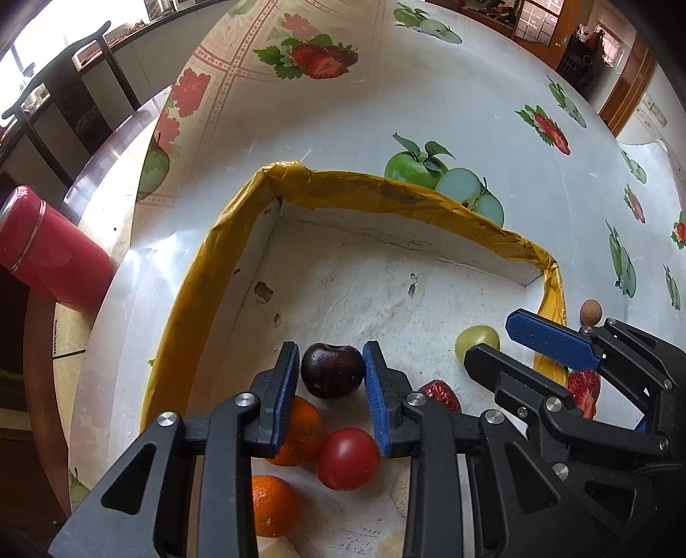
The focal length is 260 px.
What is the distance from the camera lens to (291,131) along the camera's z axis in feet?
0.573

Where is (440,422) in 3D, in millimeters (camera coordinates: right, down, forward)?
(33, 42, 65)

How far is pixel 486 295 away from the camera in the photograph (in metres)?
0.148

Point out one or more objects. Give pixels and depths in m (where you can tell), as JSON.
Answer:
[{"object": "pink flask", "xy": [46, 253]}, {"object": "red tomato", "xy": [347, 459], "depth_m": 0.096}, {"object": "brown round fruit", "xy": [591, 312]}, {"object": "dark cherry", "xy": [332, 368], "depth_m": 0.108}, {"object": "strawberry", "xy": [441, 394]}, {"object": "green grape", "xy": [476, 338]}]

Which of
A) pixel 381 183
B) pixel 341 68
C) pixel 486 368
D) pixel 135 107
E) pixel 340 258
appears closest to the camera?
pixel 486 368

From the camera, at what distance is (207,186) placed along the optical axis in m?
0.171

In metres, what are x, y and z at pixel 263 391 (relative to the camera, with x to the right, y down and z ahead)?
(-0.023, 0.039, 0.086)

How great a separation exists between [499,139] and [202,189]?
245 millimetres

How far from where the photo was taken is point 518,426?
0.113 m

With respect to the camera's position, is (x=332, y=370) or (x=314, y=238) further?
(x=314, y=238)

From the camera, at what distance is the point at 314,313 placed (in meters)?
0.144

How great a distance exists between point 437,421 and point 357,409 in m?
0.069

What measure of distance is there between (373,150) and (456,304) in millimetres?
119

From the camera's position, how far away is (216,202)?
0.168m

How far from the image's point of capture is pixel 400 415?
0.242 feet

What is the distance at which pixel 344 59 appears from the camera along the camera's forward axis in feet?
0.596

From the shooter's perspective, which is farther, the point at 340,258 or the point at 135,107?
the point at 135,107

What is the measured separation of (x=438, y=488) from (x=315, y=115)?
22.4 cm
